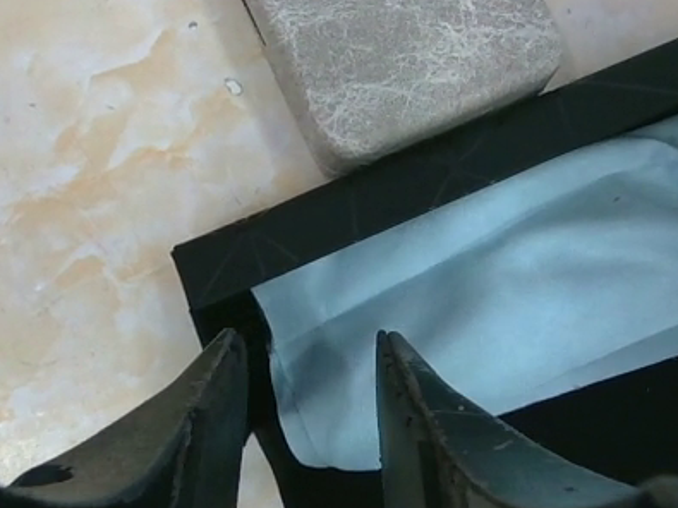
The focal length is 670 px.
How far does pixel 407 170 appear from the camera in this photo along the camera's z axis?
165 millimetres

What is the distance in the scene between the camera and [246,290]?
0.520ft

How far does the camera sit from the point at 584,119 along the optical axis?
0.169m

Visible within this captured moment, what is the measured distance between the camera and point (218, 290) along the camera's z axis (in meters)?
0.157

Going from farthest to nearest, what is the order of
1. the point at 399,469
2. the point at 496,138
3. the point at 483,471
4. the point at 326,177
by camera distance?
the point at 326,177
the point at 496,138
the point at 399,469
the point at 483,471

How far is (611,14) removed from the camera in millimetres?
204

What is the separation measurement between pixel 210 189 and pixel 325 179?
3.3 centimetres

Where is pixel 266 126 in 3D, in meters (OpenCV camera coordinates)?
(-0.021, -0.037, 0.195)

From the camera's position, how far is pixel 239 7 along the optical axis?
200 mm

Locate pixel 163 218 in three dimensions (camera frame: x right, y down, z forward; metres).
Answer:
(-0.050, -0.010, 0.190)

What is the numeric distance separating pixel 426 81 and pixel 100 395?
120 millimetres

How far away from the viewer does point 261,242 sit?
0.529 feet

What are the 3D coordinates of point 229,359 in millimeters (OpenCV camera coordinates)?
(-21, 20, 126)

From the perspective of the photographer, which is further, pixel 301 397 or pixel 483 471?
pixel 301 397

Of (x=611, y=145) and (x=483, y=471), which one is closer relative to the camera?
(x=483, y=471)

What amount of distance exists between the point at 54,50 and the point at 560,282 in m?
0.159

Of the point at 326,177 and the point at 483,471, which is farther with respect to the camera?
the point at 326,177

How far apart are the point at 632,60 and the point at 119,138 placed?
0.461 ft

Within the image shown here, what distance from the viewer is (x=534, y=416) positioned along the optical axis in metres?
0.180

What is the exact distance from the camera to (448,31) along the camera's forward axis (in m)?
0.165

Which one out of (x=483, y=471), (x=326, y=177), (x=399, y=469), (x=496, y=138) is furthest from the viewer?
(x=326, y=177)

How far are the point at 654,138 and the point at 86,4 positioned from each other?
0.552ft

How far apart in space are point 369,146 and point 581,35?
8.6 centimetres
